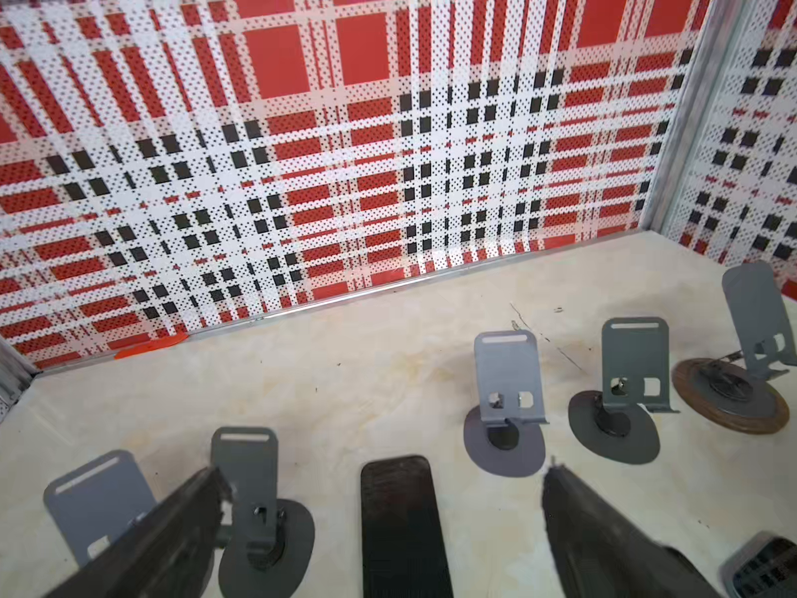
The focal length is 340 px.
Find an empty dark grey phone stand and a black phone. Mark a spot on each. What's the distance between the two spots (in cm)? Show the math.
Empty dark grey phone stand: pixel (254, 482), depth ≈ 26.0 cm
Black phone: pixel (401, 529), depth ≈ 30.8 cm
Difference in the image plane ≈ 13.3 cm
Depth difference = 30.8 - 26.0 = 4.8 cm
Distance = √(difference in the image plane² + depth difference²) = √(13.3² + 4.8²) = 14.1 cm
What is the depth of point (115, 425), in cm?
43.0
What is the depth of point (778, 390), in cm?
38.4
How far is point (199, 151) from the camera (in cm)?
47.4
